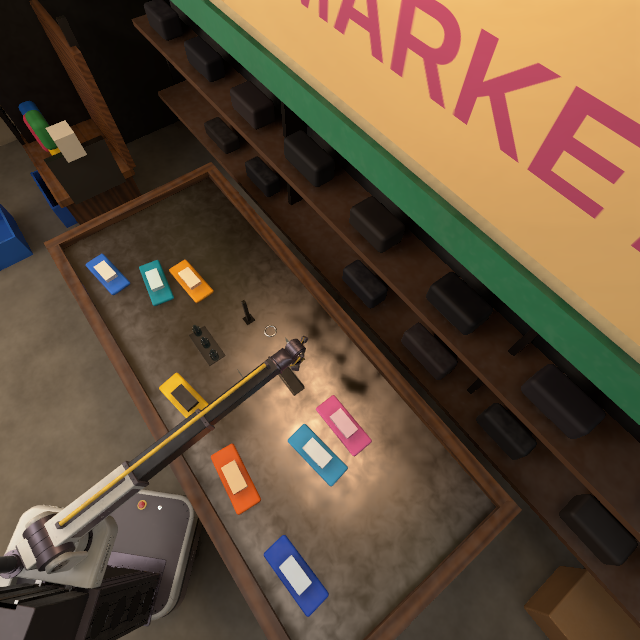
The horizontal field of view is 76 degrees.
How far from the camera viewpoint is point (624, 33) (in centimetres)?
47.8

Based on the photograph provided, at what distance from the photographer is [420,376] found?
202.8 cm

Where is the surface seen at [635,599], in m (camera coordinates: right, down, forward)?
(1.239, 1.097, 1.613)

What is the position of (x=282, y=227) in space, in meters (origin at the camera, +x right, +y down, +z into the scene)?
(-0.224, -0.551, 2.450)

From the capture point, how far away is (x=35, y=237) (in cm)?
331.0

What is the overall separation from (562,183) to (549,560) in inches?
97.17

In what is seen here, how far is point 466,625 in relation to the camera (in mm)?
2170

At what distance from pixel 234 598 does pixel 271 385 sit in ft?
4.11

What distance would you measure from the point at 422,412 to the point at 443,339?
1.284ft

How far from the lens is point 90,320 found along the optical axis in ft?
6.59

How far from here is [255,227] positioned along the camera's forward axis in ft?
7.56

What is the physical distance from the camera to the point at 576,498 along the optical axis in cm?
171.7

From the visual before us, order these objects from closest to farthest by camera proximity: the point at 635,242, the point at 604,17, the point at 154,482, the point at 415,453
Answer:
1. the point at 604,17
2. the point at 635,242
3. the point at 415,453
4. the point at 154,482

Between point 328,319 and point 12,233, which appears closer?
point 328,319

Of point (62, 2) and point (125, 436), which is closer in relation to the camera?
point (125, 436)

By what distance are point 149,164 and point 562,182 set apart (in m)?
3.81

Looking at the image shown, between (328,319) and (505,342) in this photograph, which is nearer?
(505,342)

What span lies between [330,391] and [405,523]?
2.041ft

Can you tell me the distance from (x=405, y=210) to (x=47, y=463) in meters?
2.67

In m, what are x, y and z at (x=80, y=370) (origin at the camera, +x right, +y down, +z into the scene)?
(-1.629, 0.343, 2.795)

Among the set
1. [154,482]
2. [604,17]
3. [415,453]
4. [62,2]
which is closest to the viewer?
[604,17]

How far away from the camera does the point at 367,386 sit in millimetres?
1915

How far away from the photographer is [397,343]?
2109mm
